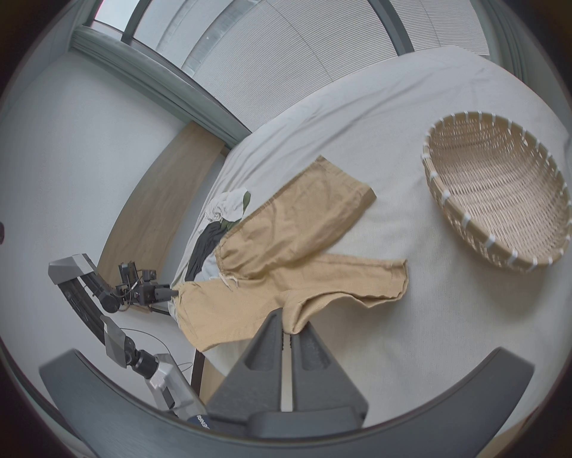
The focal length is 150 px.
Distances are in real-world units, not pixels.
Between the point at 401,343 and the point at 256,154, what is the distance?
0.924 metres

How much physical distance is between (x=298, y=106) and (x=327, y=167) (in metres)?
0.745

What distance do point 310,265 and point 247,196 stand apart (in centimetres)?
42.9

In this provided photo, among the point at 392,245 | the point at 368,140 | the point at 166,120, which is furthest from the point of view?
the point at 166,120

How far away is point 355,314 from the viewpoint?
0.207m

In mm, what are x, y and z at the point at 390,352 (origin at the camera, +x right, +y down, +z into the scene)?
(144, 169, 148)

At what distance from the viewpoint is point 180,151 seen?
989 mm

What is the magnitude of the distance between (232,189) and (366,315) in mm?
784

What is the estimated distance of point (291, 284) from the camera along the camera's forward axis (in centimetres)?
30.2

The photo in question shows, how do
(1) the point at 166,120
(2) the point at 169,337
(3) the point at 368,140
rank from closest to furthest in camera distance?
(3) the point at 368,140
(2) the point at 169,337
(1) the point at 166,120

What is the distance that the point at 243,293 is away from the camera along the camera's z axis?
1.102ft

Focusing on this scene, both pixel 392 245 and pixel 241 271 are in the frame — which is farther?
pixel 241 271

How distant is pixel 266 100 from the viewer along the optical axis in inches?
39.72

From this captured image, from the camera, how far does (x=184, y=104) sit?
895mm

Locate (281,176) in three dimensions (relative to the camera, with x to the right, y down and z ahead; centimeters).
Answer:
(-1.5, -18.8, 52.4)

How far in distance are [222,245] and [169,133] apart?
123.5cm

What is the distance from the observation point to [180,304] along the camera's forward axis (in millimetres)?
291

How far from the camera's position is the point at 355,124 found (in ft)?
1.284

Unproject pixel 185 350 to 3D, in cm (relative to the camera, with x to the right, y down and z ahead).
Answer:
(-75.0, 90.4, 83.4)

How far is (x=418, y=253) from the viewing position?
18.0 cm

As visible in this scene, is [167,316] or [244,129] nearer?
[167,316]

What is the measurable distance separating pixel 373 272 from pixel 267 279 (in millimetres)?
235
